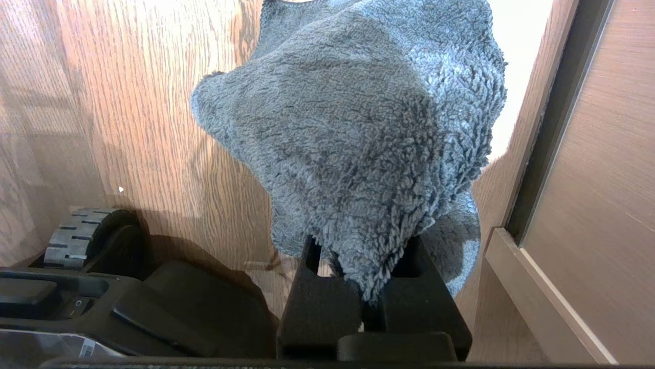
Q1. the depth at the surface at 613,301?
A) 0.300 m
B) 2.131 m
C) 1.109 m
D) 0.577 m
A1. A

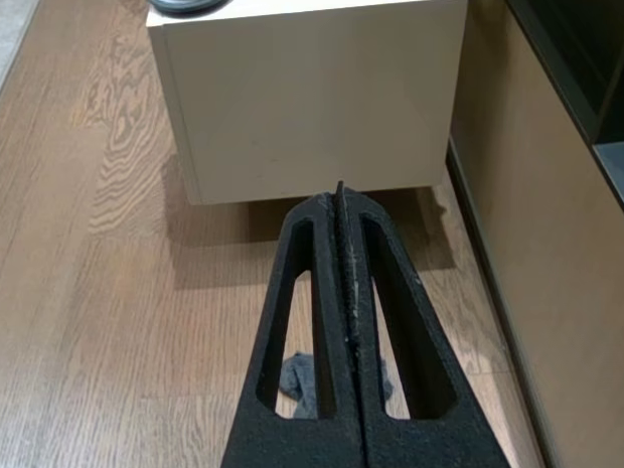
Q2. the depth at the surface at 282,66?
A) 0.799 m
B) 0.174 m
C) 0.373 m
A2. A

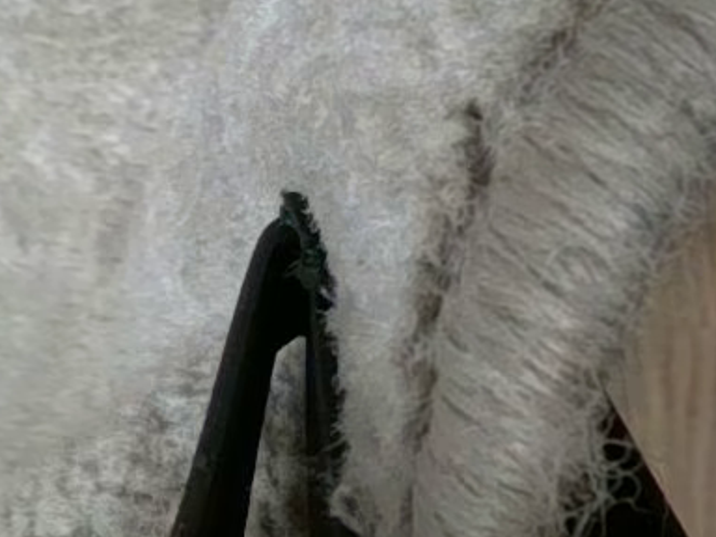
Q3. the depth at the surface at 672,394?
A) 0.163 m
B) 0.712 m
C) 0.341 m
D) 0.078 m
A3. C

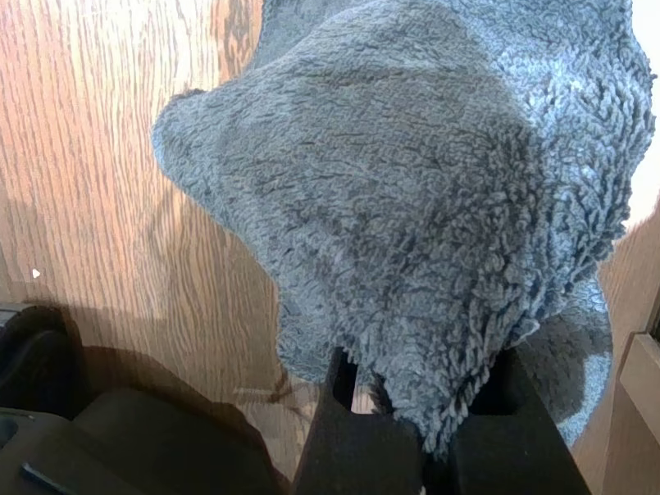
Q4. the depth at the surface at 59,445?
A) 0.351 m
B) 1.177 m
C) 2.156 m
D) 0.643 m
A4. A

